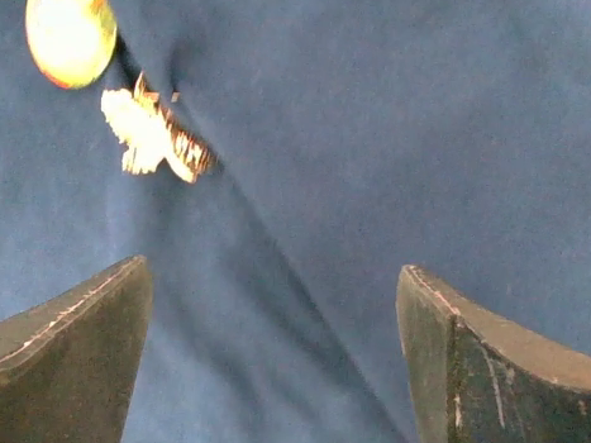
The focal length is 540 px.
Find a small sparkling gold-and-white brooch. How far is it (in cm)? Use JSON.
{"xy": [143, 125], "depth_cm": 17.1}
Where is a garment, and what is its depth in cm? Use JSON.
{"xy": [430, 110], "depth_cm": 17.7}
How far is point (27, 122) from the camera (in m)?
0.203
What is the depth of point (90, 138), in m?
0.198
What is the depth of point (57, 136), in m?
0.201
